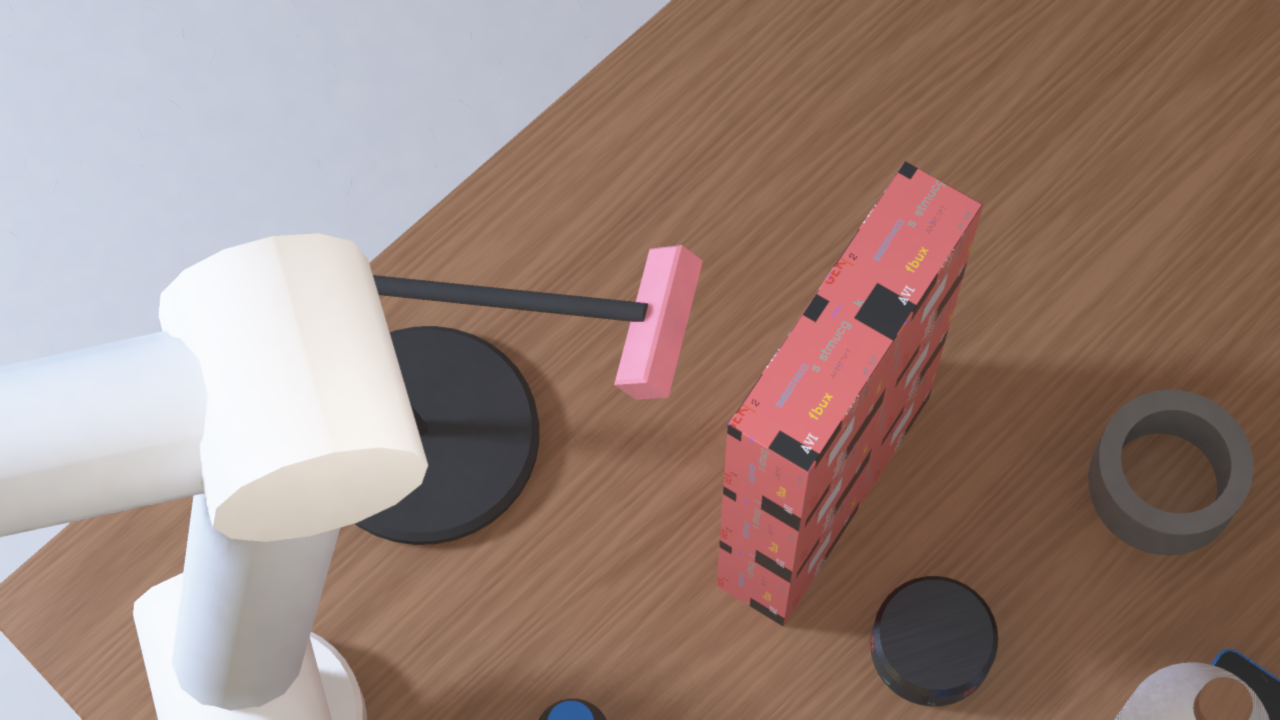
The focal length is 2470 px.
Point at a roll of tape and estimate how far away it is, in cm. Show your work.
Location: (1187, 425)
Edge pixels: (1134, 546), (1207, 398)
Apparent size = √((1207 - 1134)² + (546 - 398)²) = 165 px
Real size ≈ 11.5 cm
Distance = focal length · real size / apparent size = 2470 · 11.5 / 165 = 172.2 cm
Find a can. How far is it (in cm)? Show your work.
Location: (934, 641)
Edge pixels: (905, 698), (962, 583)
Apparent size = √((962 - 905)² + (698 - 583)²) = 128 px
Real size ≈ 8.8 cm
Distance = focal length · real size / apparent size = 2470 · 8.8 / 128 = 169.8 cm
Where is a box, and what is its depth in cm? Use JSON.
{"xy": [841, 392], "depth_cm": 142.8}
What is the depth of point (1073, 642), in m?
1.706
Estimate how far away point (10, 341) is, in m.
2.738
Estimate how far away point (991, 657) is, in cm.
166.9
